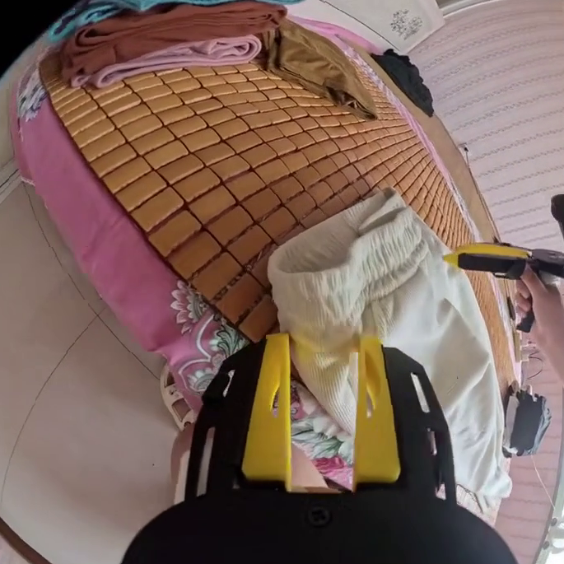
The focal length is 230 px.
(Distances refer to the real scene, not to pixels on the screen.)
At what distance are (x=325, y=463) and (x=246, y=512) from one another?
0.228 metres

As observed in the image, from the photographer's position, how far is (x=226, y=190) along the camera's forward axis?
21.2cm

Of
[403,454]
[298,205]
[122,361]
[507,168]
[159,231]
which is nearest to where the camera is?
[403,454]

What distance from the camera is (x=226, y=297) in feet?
0.606

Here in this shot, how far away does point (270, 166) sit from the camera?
249 mm

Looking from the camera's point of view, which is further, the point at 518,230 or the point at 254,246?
the point at 518,230

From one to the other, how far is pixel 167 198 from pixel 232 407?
0.177 m

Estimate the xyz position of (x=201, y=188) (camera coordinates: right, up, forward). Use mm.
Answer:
(-74, 84, 200)

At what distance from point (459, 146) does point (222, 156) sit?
1.871m

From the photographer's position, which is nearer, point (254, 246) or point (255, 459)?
point (255, 459)

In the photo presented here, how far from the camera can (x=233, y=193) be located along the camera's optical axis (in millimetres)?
215

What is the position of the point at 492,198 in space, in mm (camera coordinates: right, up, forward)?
(1551, 760, 1271)

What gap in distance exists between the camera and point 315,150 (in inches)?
11.79

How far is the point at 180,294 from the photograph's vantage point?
0.577 ft

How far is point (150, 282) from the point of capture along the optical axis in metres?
0.173

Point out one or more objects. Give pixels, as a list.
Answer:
- pink floral sheet (112, 259)
- white pants (390, 301)

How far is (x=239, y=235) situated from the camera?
0.676 ft

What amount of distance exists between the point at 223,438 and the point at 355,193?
33.2cm
